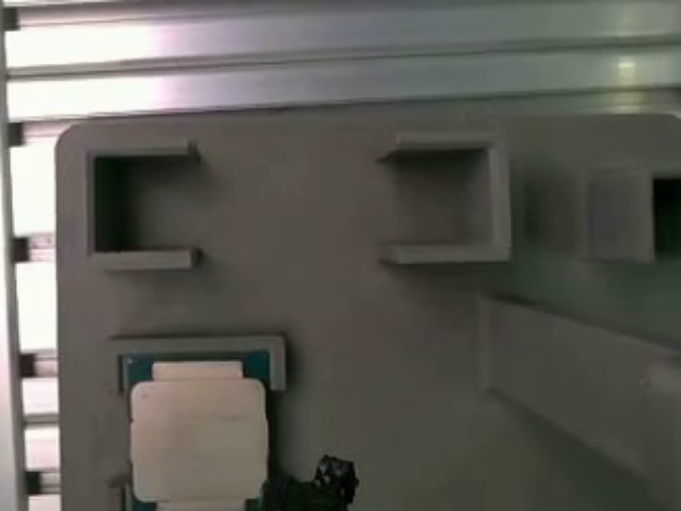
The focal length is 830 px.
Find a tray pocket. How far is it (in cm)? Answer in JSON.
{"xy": [198, 437], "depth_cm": 26.0}
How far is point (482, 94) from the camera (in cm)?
28.7
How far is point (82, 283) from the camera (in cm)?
27.7
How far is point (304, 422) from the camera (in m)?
0.277
